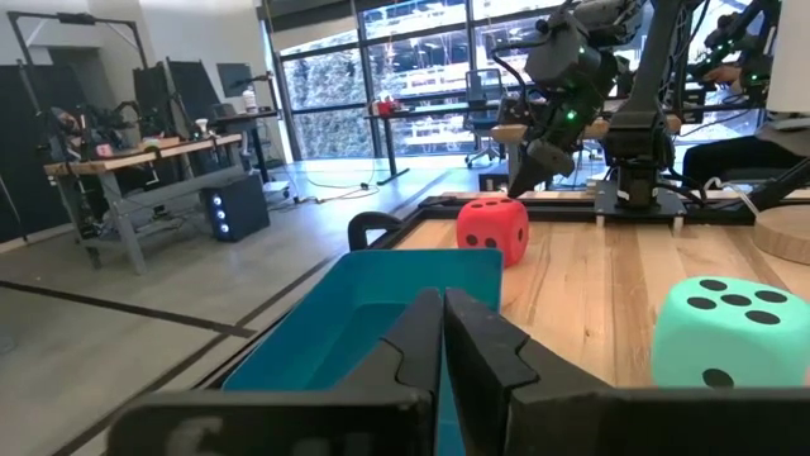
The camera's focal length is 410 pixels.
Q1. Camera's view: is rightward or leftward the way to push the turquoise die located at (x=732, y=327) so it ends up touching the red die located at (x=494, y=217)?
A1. leftward

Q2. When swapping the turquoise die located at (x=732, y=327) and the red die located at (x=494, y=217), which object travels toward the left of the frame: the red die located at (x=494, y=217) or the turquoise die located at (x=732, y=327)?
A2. the turquoise die

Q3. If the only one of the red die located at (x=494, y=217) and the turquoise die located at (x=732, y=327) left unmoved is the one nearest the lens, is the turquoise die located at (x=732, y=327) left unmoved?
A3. yes

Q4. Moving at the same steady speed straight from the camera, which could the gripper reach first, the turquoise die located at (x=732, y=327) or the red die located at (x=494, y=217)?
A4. the turquoise die

